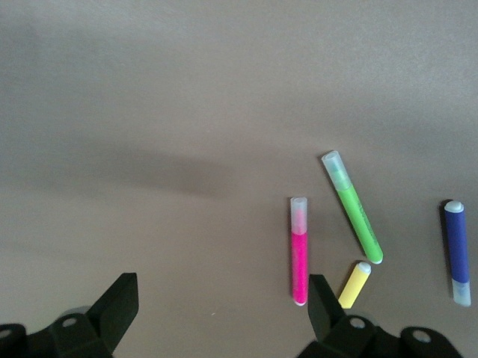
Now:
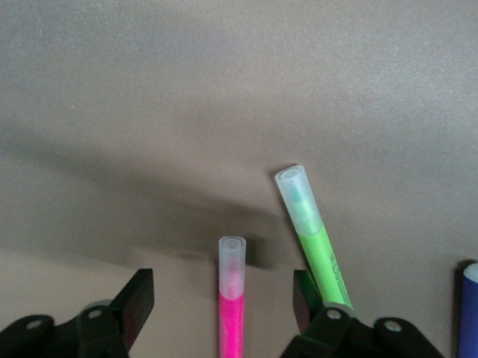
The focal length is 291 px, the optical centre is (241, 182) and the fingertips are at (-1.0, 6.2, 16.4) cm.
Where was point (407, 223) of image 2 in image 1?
[404, 179]
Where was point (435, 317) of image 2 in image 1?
[431, 241]
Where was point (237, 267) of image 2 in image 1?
[302, 214]
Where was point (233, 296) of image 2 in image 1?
[301, 232]
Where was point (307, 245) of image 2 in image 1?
[343, 196]
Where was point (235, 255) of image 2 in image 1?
[301, 208]
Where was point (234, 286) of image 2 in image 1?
[301, 226]
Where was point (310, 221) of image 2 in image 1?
[343, 182]
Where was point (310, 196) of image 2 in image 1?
[343, 168]
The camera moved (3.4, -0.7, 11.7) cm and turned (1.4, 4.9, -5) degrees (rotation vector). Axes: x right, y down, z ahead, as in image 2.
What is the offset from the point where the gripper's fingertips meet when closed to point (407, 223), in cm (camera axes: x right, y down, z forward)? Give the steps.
Same point in image 1: (404, 179)
Lens distortion: small
Without the rotation = (404, 179) rotated by (-1.4, -4.9, 5) degrees = (372, 199)
Disparity in x = 372 - 407 = -35 px
Pixels from centre = 372 - 241 = 131 px
Depth = (focal length × move right - pixels from centre × move ahead) / disparity = (291 × 3.4 - 131 × 11.7) / (-35) = (989.4 - 1532.7) / (-35) = -543.3 / (-35) = 15.5 cm
Right of the camera = (x - centre x) × depth / focal length = (407 - 241) × 15.5 / 291 = 8.8 cm
Down from the camera = (y - centre y) × depth / focal length = (223 - 182) × 15.5 / 291 = 2.2 cm
From the fingertips = (right, down, depth) - fingertips = (8.8, 2.2, 15.5) - (-1.0, 6.2, 16.4) = (9.8, -4.0, -0.9) cm
Between the fingers? no
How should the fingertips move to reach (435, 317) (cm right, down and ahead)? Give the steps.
Same point in image 1: (431, 241)
Lens distortion: small
Without the rotation = (431, 241) rotated by (-1.4, -4.9, 5) degrees = (393, 260)
Disparity in y = 260 - 317 = -57 px
Pixels from centre = 260 - 182 = 78 px
Depth = (focal length × move down - pixels from centre × move ahead) / disparity = (291 × (-0.7) - 78 × 11.7) / (-57) = (-203.7 - 912.6) / (-57) = -1116.3 / (-57) = 19.6 cm
Right of the camera ≈ 13.2 cm
Down from the camera ≈ 9.2 cm
From the fingertips = (right, down, depth) - fingertips = (13.2, 9.2, 19.6) - (-1.0, 6.2, 16.4) = (14.2, 3.0, 3.2) cm
Between the fingers? no
